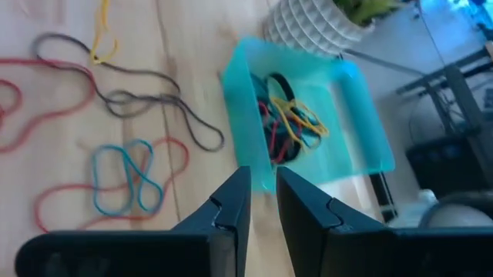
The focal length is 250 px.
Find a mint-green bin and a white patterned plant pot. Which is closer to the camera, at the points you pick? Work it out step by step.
Mint-green bin: pixel (353, 153), depth ≈ 44.5 cm
White patterned plant pot: pixel (306, 24), depth ≈ 35.3 cm
Comparison: 35.3 < 44.5
Closer to the camera: white patterned plant pot
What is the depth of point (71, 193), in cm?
21.0
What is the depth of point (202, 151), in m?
0.291
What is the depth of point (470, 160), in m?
2.054
